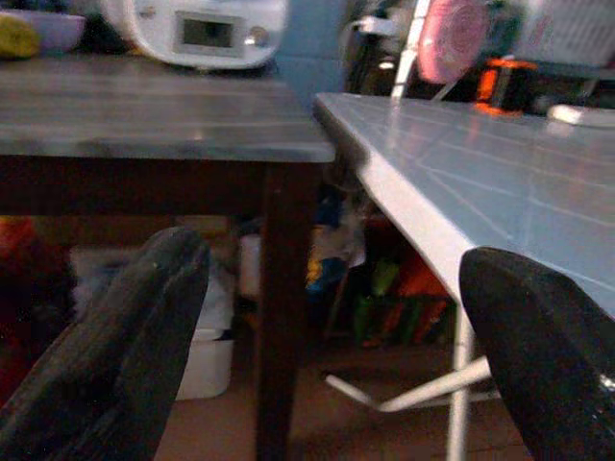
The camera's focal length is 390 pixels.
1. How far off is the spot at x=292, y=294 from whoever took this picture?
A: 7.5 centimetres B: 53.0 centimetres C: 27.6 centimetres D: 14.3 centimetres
B
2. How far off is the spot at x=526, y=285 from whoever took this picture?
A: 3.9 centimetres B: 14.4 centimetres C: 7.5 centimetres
C
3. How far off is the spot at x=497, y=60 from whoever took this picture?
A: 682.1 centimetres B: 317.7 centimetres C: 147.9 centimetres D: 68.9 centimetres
D
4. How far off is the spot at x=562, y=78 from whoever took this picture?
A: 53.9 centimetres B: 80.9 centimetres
B
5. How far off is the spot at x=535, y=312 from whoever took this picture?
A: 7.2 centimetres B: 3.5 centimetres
A
